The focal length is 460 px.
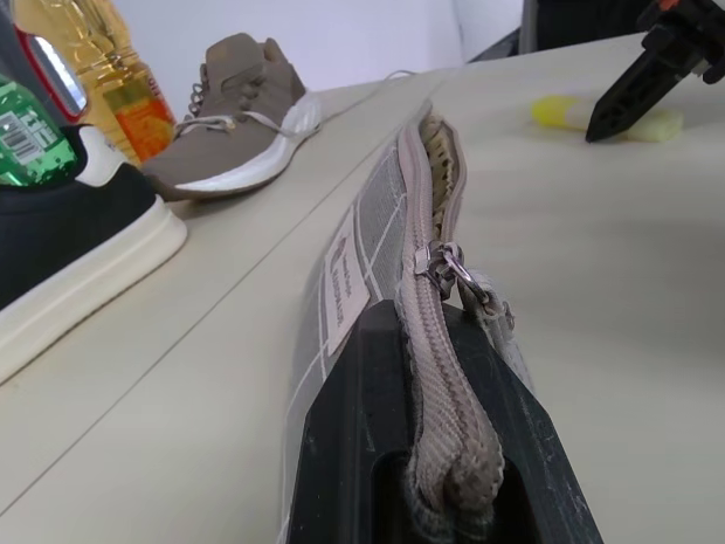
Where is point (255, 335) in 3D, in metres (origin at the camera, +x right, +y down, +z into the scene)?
(-0.058, 0.035, 0.252)

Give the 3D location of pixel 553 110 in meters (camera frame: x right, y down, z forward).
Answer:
(0.149, -0.126, 0.360)

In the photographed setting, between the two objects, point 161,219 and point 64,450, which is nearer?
point 64,450

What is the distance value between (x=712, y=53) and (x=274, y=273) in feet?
0.911

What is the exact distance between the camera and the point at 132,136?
19.06 inches

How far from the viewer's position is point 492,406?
6.1 cm

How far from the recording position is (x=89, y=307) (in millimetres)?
324

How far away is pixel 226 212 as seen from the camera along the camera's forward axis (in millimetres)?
417

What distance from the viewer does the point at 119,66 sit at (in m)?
0.463

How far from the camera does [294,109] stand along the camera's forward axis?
0.501 metres

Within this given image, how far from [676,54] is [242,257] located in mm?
293

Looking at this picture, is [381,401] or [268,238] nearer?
[381,401]

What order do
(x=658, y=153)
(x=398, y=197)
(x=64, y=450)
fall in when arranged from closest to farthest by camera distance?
(x=398, y=197), (x=64, y=450), (x=658, y=153)

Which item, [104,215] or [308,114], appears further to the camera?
[308,114]

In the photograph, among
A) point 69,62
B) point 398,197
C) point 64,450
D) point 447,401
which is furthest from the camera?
point 69,62

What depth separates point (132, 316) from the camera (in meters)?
0.313

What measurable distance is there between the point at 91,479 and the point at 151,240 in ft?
0.644

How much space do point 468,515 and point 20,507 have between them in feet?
0.758

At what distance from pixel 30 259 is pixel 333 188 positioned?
0.220 metres

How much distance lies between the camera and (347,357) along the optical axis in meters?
0.072

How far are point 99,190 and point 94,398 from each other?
0.504ft

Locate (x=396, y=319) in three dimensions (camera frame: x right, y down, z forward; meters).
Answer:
(0.006, 0.008, 0.079)

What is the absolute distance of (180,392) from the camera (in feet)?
0.763
